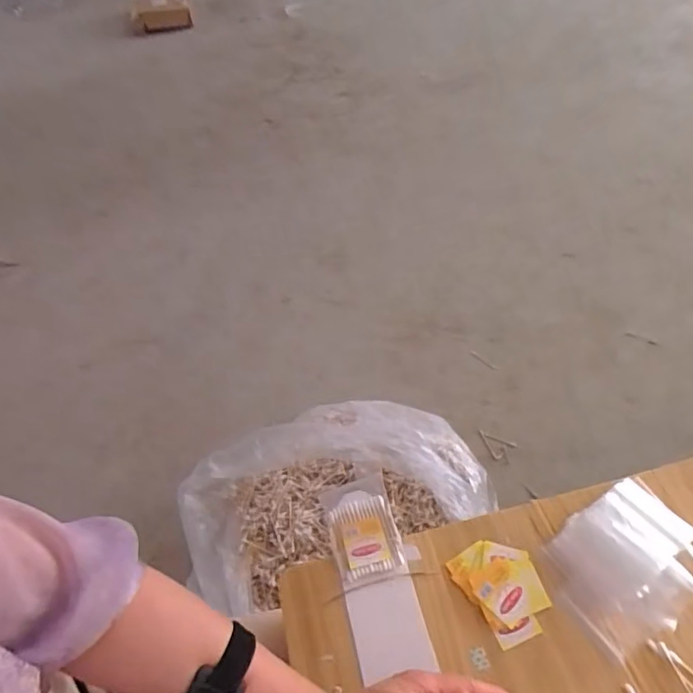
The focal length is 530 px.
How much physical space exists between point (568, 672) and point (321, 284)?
1140mm

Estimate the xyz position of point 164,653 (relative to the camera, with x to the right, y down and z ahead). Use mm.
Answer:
(-115, 195, 337)

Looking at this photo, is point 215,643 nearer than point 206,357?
Yes

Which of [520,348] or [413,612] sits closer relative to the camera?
[413,612]

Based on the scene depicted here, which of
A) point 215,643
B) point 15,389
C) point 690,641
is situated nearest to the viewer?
point 215,643

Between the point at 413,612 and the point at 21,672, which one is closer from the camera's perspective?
the point at 21,672

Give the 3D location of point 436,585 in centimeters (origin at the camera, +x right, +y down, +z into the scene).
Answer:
(7.9, 21.0, 46.8)

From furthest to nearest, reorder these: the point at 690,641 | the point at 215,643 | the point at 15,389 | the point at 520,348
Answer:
1. the point at 15,389
2. the point at 520,348
3. the point at 690,641
4. the point at 215,643

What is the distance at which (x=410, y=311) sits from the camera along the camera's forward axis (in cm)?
141.9

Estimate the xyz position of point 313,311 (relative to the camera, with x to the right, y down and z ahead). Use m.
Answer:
(-0.087, -0.094, 1.430)

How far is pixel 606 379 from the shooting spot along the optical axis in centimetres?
112.5

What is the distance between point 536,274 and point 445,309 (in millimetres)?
263

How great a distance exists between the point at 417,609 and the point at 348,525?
3.66 inches

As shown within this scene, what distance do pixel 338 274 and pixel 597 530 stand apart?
42.81 inches

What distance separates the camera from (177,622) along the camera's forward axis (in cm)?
35.0

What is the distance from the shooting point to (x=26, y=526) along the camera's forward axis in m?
0.317

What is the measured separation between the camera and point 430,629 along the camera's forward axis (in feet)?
1.471

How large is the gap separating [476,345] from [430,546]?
0.816 metres

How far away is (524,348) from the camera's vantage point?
1.217 metres

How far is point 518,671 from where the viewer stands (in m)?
0.421

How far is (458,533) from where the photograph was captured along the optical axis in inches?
19.28

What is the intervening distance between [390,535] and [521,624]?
12.8 centimetres

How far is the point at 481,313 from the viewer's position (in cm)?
134.2
